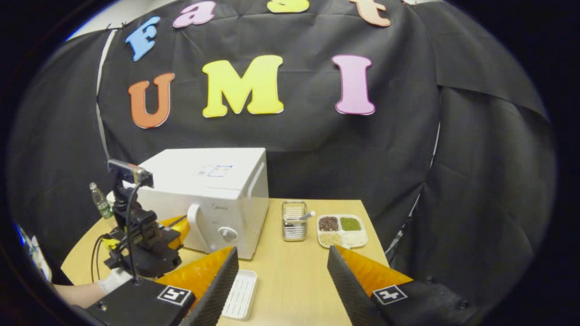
- Camera-to-white ribbed tray at pixel (240, 294) range? Round it.
- approx. 12 inches
- Please estimate how far the divided white dish at pixel (341, 230) lies from the pale wood-grain table at pixel (302, 288). Round it.
- approx. 11 inches
- Distance of the white ribbed tray at pixel (240, 294) relative to point (197, 234)? Round it.
- approx. 8 inches
- closer to camera: the pale wood-grain table at pixel (302, 288) or the divided white dish at pixel (341, 230)?
- the pale wood-grain table
- Relative to the camera, is point (275, 274) farther off than point (226, 131)? Write 1 for yes and 0 for no.
- 0
- the depth at point (362, 68)? Round it.
- approx. 24 inches
